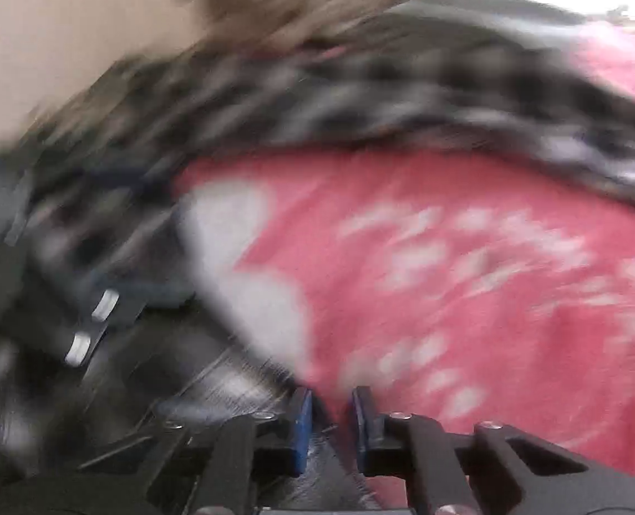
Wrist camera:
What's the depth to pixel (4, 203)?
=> 16.4 cm
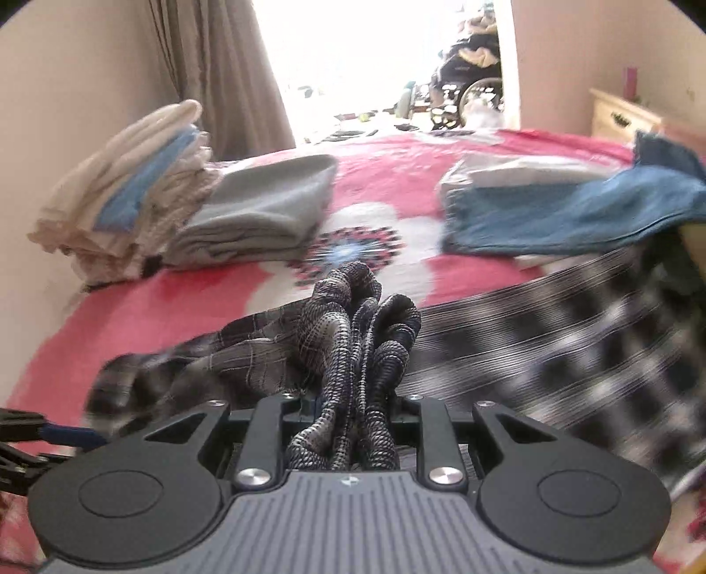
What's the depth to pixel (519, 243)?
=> 29.0 cm
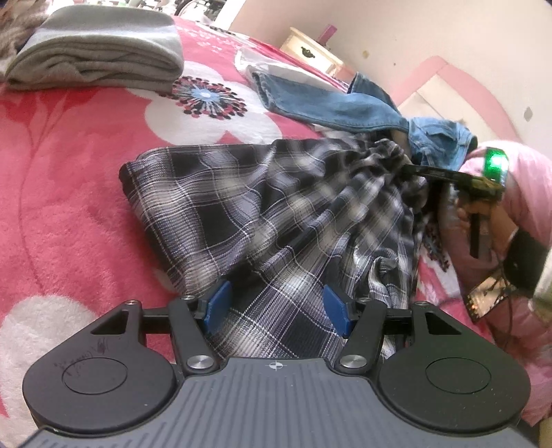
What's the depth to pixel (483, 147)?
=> 37.5 cm
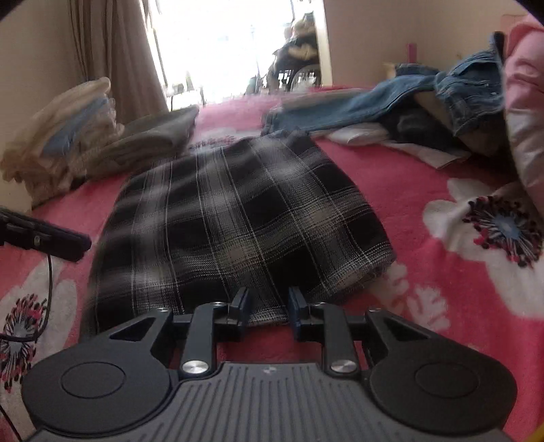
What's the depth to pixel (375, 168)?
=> 27.6 cm
